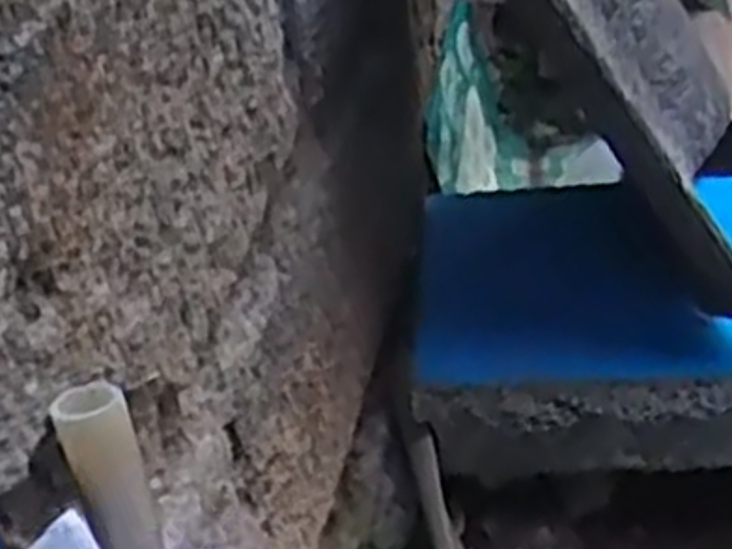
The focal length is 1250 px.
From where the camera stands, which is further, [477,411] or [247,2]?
[477,411]

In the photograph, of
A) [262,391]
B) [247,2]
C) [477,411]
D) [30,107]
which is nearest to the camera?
[30,107]

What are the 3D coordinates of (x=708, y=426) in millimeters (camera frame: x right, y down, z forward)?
(208, 92, 741)

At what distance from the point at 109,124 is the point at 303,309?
0.245 meters

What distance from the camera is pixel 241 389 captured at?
1.846 ft

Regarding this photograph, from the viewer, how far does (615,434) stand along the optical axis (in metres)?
0.752

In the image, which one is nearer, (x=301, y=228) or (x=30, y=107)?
(x=30, y=107)

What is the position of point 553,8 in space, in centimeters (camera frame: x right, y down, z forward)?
(8.7, -12.2, 57.9)

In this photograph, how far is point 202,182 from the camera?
50.2 centimetres

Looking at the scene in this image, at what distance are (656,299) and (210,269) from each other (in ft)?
1.221

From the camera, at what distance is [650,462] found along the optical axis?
766 mm

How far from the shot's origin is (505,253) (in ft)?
2.921

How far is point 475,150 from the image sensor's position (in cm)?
104.1

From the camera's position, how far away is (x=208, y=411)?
529mm

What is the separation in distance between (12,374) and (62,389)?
2.8 cm

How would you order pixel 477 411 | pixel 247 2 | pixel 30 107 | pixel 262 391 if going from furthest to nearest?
pixel 477 411, pixel 262 391, pixel 247 2, pixel 30 107

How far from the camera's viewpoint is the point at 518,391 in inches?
28.95

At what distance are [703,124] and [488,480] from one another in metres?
0.278

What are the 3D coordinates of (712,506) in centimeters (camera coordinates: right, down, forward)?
(23.4, 15.7, 82.3)

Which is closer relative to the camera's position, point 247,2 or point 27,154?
point 27,154

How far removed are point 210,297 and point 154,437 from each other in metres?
0.063

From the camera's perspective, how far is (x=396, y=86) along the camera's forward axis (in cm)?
80.4

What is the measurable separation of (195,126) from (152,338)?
0.281 feet
